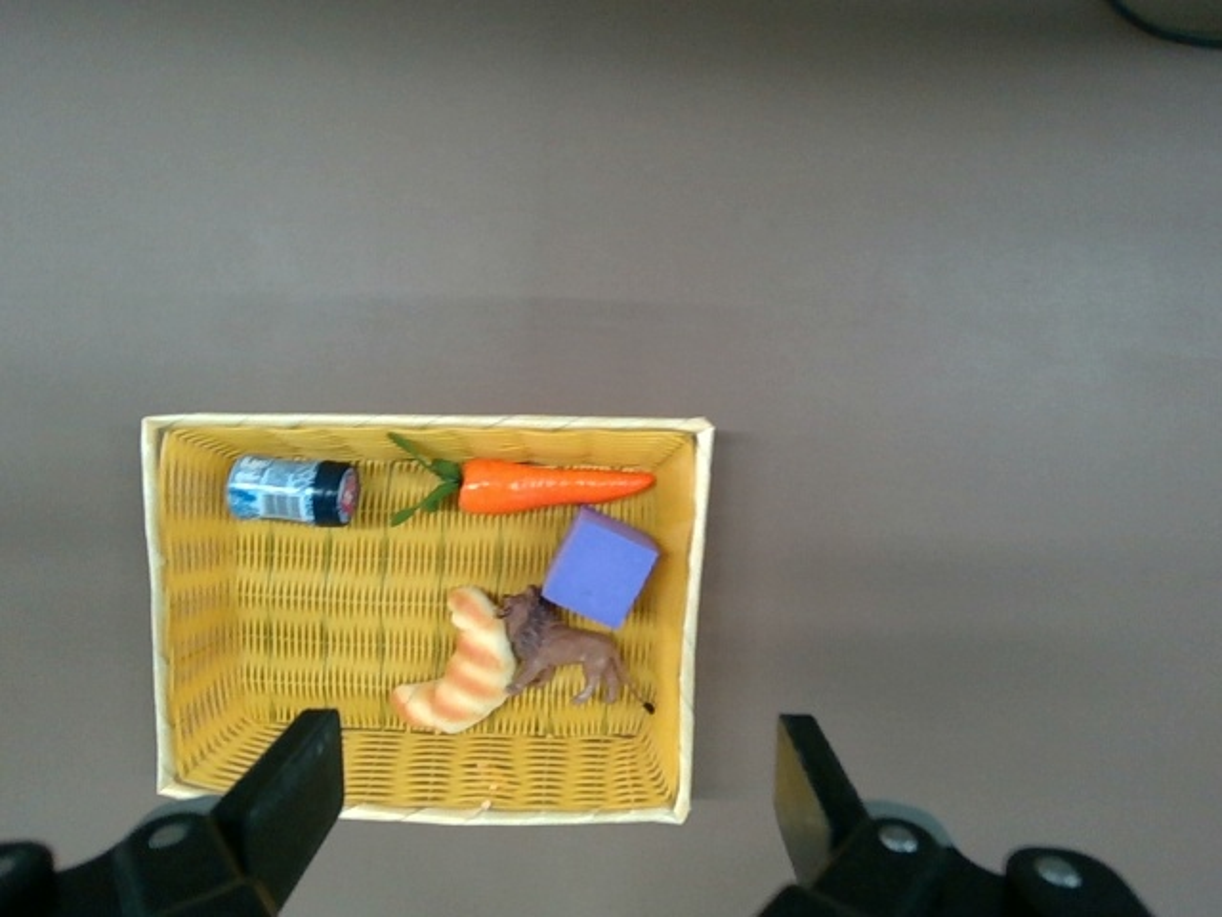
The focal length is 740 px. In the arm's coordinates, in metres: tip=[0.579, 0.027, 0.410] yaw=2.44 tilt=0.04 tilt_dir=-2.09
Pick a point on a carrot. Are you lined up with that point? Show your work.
Carrot: at (489, 486)
Going straight down, the gripper lands at: (600, 501)
Gap right in the image ≈ -0.078 m
Gap up in the image ≈ 0.015 m
Image right, in the arm's axes = (cos(yaw), sin(yaw)) = (cos(2.44), sin(2.44)) = (-0.764, 0.645)
Image up, in the arm's axes = (-sin(yaw), cos(yaw)) = (-0.645, -0.764)
Move = gap right × image right + gap up × image up = -0.078 × (-0.764, 0.645) + 0.015 × (-0.645, -0.764) = (0.050, -0.062) m
New position = tip + move = (0.579, 0.027) + (0.050, -0.062) = (0.629, -0.035) m
Distance to move = √(0.050² + (-0.062)²) = 0.080 m
Lined up (within 0.02 m)? 0.080 ≥ 0.02, so no
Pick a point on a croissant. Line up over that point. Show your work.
Croissant: at (447, 705)
Going straight down, the gripper lands at: (600, 501)
Gap right in the image ≈ -0.116 m
Gap up in the image ≈ -0.151 m
Image right, in the arm's axes = (cos(yaw), sin(yaw)) = (cos(2.44), sin(2.44)) = (-0.764, 0.645)
Image up, in the arm's axes = (-sin(yaw), cos(yaw)) = (-0.645, -0.764)
Move = gap right × image right + gap up × image up = -0.116 × (-0.764, 0.645) + (-0.151) × (-0.645, -0.764) = (0.186, 0.041) m
New position = tip + move = (0.579, 0.027) + (0.186, 0.041) = (0.765, 0.068) m
Distance to move = √(0.186² + 0.041²) = 0.190 m
Already lined up (within 0.02 m)? 0.190 ≥ 0.02, so no
